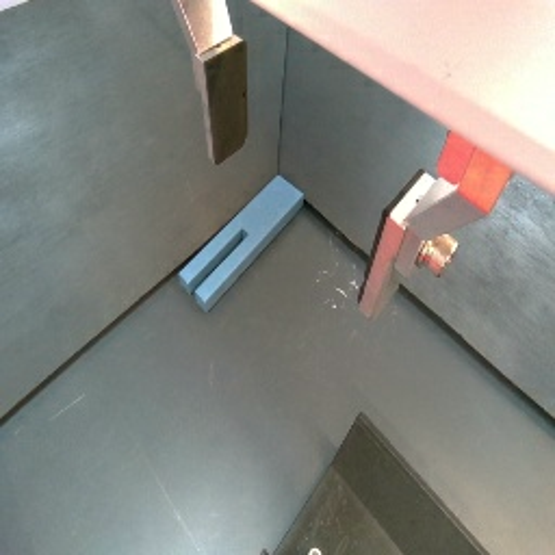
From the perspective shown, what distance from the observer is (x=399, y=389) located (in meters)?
0.297

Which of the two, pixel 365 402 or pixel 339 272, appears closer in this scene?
pixel 365 402

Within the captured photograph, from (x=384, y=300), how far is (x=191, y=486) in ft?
0.659

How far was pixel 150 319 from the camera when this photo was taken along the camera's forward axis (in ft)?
1.079

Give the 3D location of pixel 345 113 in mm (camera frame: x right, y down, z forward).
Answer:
(81, -135, 367)

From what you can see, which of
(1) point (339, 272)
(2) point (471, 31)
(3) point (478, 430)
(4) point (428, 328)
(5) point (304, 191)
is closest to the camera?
(2) point (471, 31)

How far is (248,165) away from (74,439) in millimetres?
262

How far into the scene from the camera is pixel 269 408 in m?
0.290

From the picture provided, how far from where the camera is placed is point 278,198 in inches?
15.11

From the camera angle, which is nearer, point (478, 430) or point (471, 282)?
point (478, 430)

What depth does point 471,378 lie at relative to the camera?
0.988 ft

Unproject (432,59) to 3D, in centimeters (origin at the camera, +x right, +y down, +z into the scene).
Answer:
(3.1, -3.2, 6.6)

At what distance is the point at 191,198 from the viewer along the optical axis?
1.157 ft

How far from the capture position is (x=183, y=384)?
0.981 ft

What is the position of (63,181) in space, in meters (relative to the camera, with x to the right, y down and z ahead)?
(-0.180, -0.064, 0.293)

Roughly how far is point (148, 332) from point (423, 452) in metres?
0.254

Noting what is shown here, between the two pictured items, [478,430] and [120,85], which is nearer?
[478,430]

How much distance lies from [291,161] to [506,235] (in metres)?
0.223

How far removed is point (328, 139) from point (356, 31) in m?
0.315

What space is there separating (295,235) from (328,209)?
1.63 inches

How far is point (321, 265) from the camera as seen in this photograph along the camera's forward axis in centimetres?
36.0

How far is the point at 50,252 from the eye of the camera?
290 mm

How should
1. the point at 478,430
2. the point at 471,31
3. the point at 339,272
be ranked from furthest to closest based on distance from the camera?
the point at 339,272, the point at 478,430, the point at 471,31
